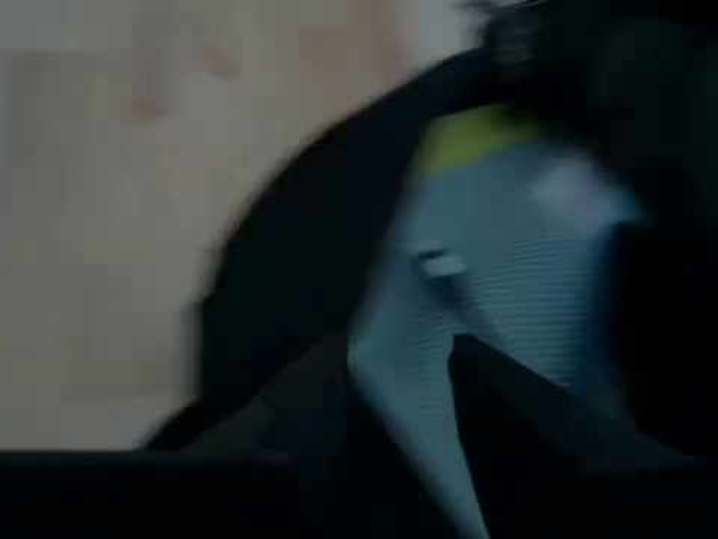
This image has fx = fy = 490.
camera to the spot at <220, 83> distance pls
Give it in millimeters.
303 mm

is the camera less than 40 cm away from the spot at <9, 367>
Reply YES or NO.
YES

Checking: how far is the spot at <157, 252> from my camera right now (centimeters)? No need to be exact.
24 cm

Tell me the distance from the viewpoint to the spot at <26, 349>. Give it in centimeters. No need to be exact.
20 cm

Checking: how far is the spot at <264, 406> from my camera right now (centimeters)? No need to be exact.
7 cm

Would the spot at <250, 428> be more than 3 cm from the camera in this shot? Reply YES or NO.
YES

